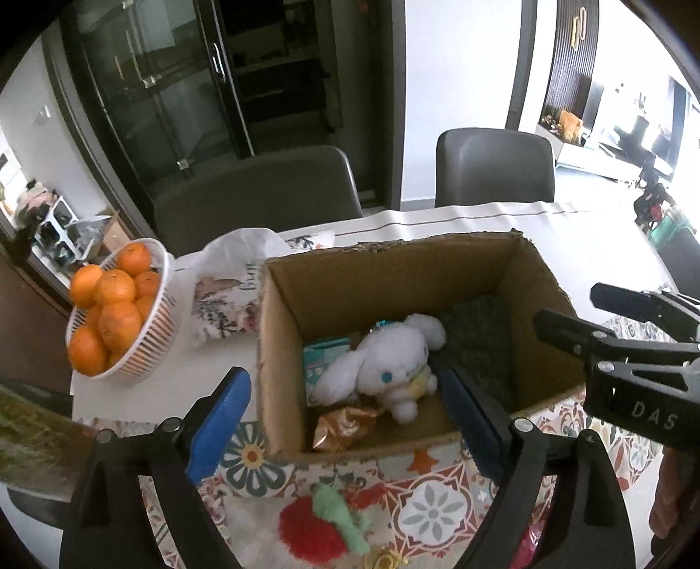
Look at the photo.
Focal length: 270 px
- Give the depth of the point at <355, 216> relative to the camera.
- 17.6 in.
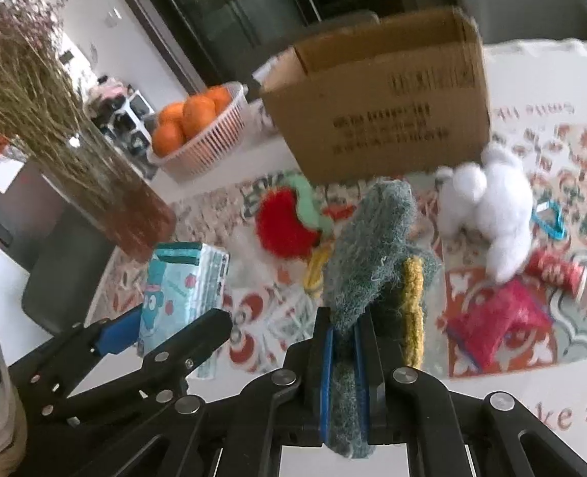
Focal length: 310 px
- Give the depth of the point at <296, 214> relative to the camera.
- 12.8 in.
